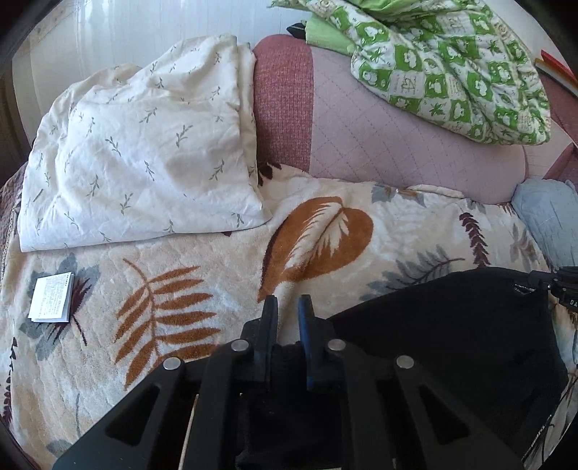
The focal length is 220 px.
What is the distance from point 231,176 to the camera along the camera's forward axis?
22.8 cm

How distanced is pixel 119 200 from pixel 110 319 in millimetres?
120

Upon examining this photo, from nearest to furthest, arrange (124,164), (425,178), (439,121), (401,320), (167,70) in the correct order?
1. (401,320)
2. (124,164)
3. (167,70)
4. (439,121)
5. (425,178)

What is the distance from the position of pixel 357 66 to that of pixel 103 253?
0.39 metres

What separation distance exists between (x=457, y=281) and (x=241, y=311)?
18.7cm

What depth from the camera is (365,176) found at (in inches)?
13.15

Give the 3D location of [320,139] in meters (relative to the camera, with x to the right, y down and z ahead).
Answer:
(0.047, -0.147, 0.288)

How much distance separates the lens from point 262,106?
0.27 meters

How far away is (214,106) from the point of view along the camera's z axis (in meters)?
0.22

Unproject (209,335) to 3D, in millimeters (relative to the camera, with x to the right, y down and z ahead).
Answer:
(-67, 79, 169)

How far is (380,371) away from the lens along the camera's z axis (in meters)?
0.07

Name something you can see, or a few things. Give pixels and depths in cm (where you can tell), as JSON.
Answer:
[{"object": "pink quilted backrest", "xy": [379, 145], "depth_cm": 29.4}, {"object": "small booklet", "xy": [52, 298]}, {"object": "cream blanket", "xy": [217, 260], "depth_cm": 21.5}, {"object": "green-and-white quilt", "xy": [452, 62]}]

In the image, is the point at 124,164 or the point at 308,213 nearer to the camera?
the point at 124,164

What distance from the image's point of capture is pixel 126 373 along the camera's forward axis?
0.428 feet

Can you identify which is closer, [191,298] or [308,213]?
[191,298]

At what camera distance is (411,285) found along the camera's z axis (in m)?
0.22

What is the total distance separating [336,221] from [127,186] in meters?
0.24

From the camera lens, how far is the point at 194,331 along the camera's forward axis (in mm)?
169
